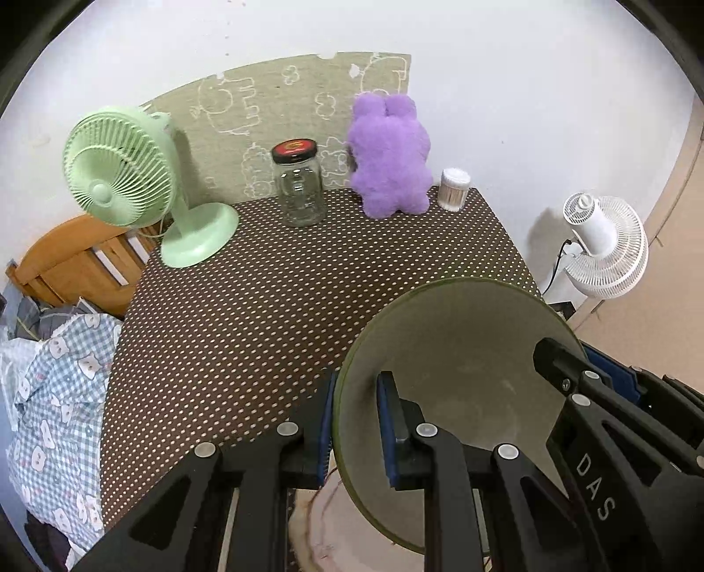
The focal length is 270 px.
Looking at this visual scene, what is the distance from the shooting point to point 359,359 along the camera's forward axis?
10.6 centimetres

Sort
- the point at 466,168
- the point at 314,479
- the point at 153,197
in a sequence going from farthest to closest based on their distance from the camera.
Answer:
the point at 466,168, the point at 153,197, the point at 314,479

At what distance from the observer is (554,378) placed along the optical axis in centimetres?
10.5

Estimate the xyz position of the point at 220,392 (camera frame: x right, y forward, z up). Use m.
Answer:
(-0.161, 0.283, -0.104)

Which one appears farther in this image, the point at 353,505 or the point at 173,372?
the point at 173,372

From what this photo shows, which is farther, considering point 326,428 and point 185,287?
point 185,287

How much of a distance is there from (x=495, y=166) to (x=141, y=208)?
2.170ft

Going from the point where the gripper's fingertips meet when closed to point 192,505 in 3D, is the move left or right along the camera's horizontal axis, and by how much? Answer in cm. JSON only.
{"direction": "left", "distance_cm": 3.8}

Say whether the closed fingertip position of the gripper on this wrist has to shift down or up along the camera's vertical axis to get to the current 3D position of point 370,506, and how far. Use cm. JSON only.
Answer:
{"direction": "down", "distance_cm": 4.0}

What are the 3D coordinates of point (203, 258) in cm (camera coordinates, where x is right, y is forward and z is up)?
(-25.7, 40.4, 8.0)

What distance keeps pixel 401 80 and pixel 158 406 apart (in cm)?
61.6

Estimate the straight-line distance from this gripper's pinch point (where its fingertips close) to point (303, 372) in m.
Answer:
0.183

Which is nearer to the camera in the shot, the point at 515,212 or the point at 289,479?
the point at 289,479

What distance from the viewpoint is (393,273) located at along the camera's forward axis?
1.242ft

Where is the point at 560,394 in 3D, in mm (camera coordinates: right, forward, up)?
(107, 105, -47)

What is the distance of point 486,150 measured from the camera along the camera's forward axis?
450 mm

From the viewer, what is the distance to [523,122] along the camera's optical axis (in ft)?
1.256

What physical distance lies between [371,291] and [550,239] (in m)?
0.719

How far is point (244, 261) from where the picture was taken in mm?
398

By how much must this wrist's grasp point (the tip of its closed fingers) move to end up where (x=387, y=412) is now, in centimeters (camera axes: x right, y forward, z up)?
(1.2, -4.2, -0.2)

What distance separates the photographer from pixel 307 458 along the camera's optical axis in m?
0.069

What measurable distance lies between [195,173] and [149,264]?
202 mm

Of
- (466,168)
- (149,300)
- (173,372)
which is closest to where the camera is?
(173,372)

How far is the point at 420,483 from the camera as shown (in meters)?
0.064

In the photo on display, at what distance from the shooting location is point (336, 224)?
0.441 m

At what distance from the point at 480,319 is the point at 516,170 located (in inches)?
22.60

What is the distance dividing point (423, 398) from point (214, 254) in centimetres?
41.4
